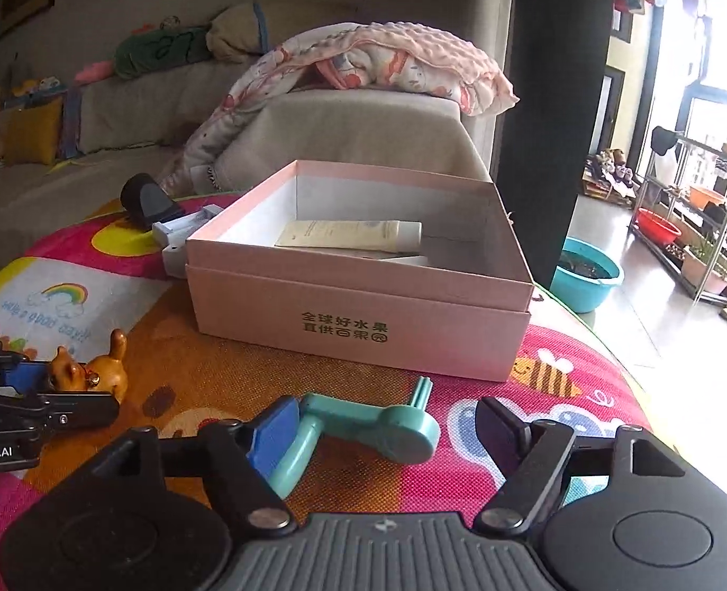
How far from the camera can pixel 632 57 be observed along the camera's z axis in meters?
2.418

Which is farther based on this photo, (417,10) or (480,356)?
(417,10)

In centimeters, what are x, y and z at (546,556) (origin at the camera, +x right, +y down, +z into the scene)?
(2.7, 3.9, 4.5)

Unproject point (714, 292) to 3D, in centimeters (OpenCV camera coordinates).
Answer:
(181.1, -3.7, 144.3)

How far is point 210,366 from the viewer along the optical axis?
22.4 cm

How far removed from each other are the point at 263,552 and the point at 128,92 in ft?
4.900

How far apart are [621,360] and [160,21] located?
6.761 ft

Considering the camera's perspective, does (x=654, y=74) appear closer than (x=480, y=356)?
No

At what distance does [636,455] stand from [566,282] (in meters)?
1.285

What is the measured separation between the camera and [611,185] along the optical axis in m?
2.663

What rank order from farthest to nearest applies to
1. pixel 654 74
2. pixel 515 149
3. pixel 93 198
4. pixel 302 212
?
pixel 654 74
pixel 515 149
pixel 93 198
pixel 302 212

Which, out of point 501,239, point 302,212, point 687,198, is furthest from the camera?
point 687,198

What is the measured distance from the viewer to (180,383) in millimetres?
210

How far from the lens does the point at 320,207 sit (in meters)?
0.392

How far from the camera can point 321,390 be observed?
0.215 meters

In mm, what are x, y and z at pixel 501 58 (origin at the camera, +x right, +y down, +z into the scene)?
(275, -490, 668)

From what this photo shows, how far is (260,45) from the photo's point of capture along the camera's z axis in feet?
3.081

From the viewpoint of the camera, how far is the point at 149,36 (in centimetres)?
95.3

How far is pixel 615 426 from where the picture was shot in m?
0.199

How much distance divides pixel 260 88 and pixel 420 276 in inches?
16.68

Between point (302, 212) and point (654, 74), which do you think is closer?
point (302, 212)

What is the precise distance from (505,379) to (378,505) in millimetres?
111

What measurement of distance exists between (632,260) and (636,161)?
1.736 m
